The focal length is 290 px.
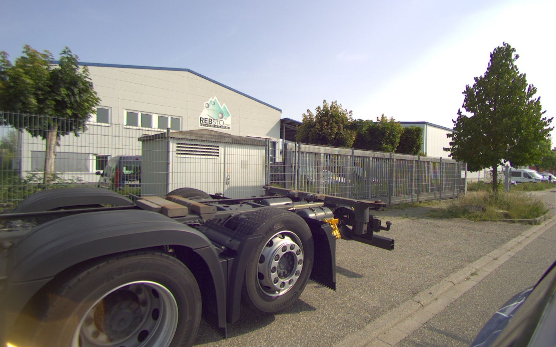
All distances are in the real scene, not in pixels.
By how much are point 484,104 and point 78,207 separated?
42.0 ft

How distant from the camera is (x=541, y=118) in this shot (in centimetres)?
983

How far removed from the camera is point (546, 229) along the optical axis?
7.97 m

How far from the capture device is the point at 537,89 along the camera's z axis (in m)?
9.99

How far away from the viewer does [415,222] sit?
7.96 metres

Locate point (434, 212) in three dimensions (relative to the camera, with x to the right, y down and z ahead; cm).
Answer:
(553, 139, 994)

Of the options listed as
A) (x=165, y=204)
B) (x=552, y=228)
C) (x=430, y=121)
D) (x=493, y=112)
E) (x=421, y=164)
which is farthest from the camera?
(x=430, y=121)

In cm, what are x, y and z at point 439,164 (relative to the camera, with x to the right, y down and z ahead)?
(824, -28, 1438)

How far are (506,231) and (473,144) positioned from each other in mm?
4756

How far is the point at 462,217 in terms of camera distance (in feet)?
29.3

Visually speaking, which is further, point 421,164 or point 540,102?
point 421,164

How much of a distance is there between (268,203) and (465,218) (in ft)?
25.3

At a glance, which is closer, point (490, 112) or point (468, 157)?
point (490, 112)

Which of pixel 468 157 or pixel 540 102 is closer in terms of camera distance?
pixel 540 102

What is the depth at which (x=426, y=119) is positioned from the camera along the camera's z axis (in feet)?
117

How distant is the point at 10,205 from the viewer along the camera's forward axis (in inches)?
121

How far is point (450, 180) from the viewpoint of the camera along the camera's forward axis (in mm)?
15424

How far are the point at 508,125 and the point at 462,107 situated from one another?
61.8 inches

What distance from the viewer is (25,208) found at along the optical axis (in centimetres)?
274

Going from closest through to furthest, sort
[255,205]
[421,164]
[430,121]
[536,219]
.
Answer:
[255,205], [536,219], [421,164], [430,121]

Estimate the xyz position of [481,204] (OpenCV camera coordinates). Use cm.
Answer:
(713, 114, 990)

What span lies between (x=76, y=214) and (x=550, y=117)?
44.6 ft

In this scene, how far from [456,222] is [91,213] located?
29.2 ft
